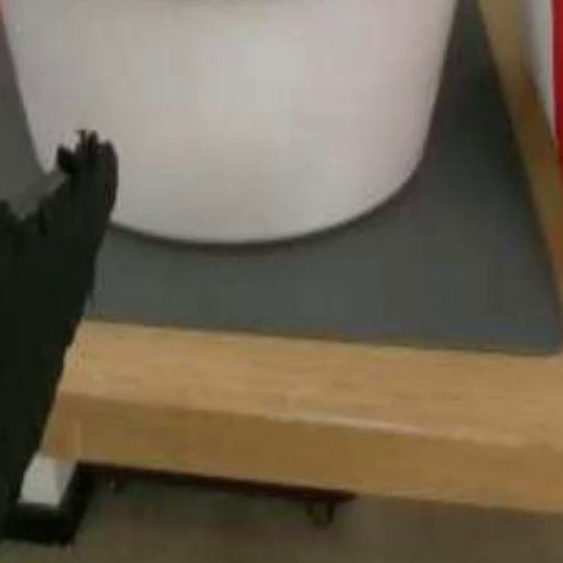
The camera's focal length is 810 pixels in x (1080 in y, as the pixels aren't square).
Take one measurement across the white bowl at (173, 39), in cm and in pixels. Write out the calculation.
Real span ≈ 17.8 cm
Edges: (9, 39), (447, 39)
Apparent span = 447 − 9 = 438 px
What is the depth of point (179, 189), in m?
0.317
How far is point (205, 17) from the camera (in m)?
0.281
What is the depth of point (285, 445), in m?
0.279
